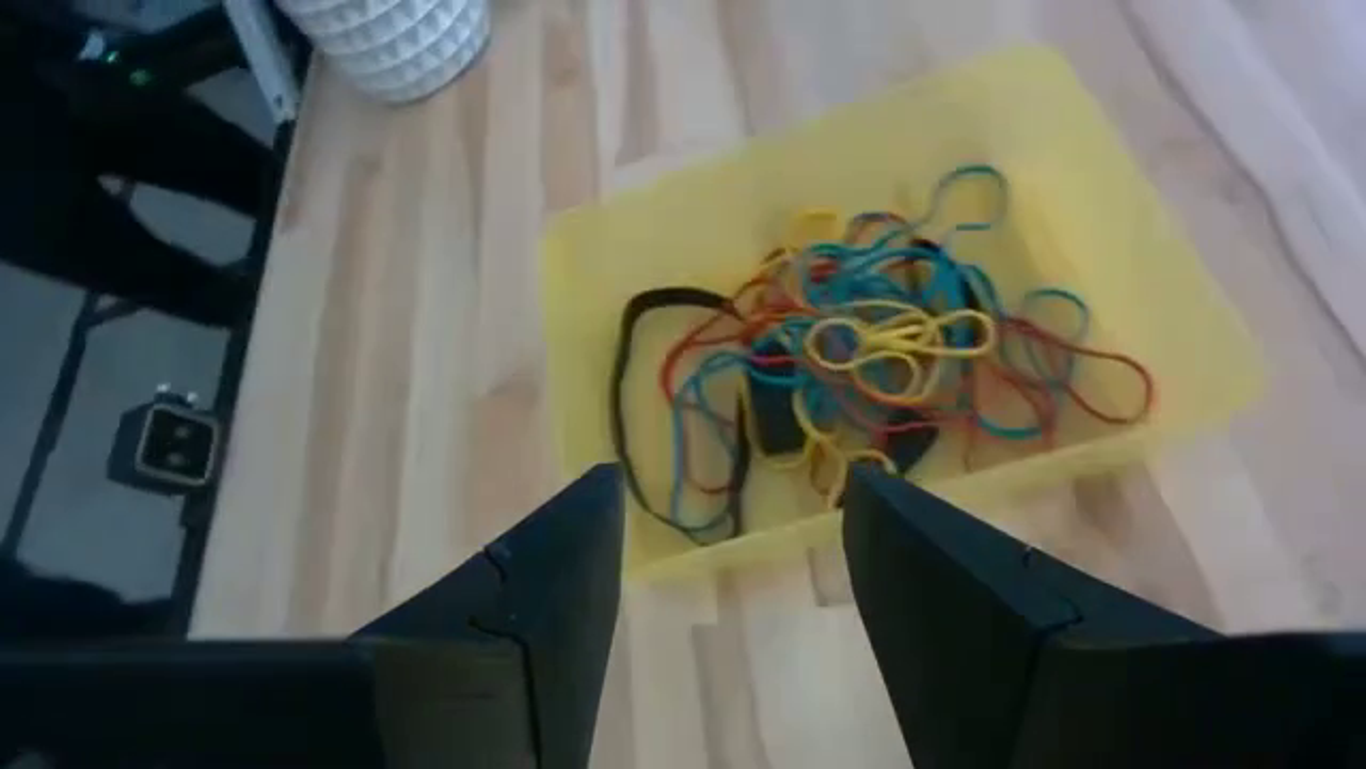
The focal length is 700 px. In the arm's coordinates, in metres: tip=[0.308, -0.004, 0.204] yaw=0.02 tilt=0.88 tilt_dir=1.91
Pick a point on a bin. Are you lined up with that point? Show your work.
Bin: at (639, 236)
Where the gripper would land if lowered vertically: (886, 643)
Gap right in the picture ≈ -0.114 m
Gap up in the picture ≈ 0.231 m
Picture right, in the arm's axes = (cos(yaw), sin(yaw)) = (cos(0.02), sin(0.02)) = (1.000, 0.020)
Picture up, in the arm's axes = (-sin(yaw), cos(yaw)) = (-0.020, 1.000)
Move = gap right * picture right + gap up * picture up = -0.114 * (1.000, 0.020) + 0.231 * (-0.020, 1.000) = (-0.119, 0.229) m
Goal = tip + move = (0.308, -0.004) + (-0.119, 0.229) = (0.189, 0.225) m
Distance to move = sqrt((-0.119)^2 + 0.229^2) = 0.258 m
Lined up (within 0.02 m)? 0.258 >= 0.02, so no
